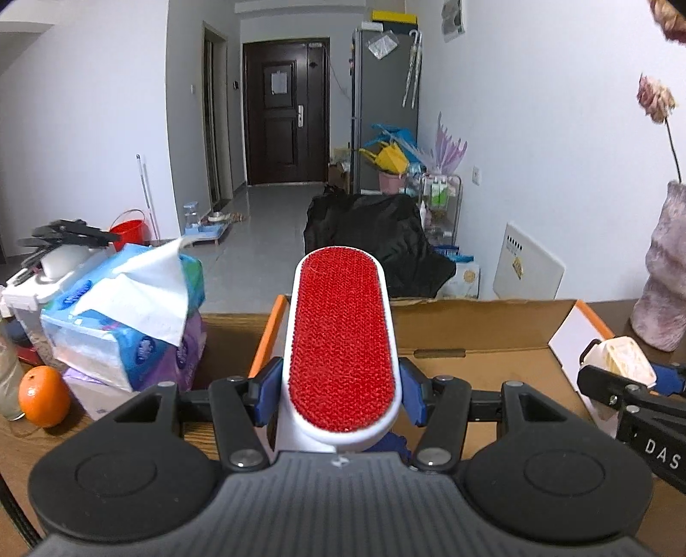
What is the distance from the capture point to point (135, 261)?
22.7cm

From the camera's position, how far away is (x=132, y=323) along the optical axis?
198 mm

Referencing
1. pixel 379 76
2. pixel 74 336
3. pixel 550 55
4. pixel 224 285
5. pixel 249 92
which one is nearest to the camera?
pixel 74 336

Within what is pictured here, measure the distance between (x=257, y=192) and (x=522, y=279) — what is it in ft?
11.72

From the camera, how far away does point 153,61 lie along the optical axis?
1680 millimetres

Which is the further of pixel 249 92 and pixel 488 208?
pixel 249 92

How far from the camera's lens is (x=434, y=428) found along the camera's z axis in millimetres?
74

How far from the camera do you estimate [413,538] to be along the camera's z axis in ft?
0.12

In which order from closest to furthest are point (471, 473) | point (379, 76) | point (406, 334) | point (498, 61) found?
point (471, 473) → point (406, 334) → point (498, 61) → point (379, 76)

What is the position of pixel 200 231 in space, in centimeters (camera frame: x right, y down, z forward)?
(-118.0, -45.2, 247.3)

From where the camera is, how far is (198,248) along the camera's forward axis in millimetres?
2450

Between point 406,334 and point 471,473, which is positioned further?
point 406,334

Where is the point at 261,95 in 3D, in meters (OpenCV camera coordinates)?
(-1.115, -2.650, 3.803)

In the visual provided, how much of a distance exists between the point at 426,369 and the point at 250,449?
0.28 metres

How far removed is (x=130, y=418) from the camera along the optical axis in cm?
7.1

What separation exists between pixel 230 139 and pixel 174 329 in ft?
12.84

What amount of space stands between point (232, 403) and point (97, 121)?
9.775 feet

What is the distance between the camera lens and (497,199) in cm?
137.5

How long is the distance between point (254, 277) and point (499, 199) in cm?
154.8

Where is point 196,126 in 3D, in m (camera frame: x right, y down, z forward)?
(-1.390, -1.523, 2.573)

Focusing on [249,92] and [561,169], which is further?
[249,92]

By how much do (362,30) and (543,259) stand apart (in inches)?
94.69

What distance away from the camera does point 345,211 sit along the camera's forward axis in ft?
4.45
